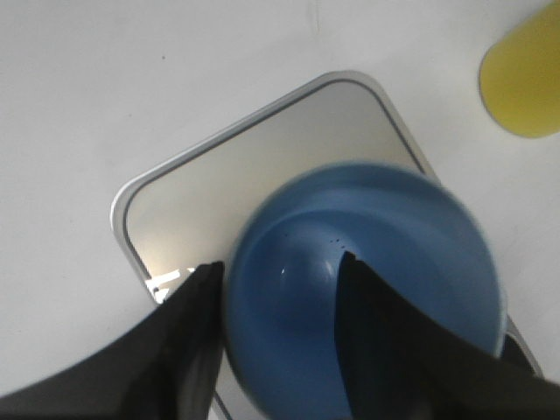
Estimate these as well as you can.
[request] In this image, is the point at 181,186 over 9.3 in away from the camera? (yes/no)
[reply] No
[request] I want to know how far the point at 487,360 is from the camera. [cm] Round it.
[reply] 7 cm
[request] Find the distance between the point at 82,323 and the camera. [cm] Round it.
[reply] 21 cm
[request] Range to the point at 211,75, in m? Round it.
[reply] 0.23 m
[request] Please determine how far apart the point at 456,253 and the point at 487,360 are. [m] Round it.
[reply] 0.06 m
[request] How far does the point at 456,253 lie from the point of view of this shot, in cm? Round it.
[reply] 13 cm
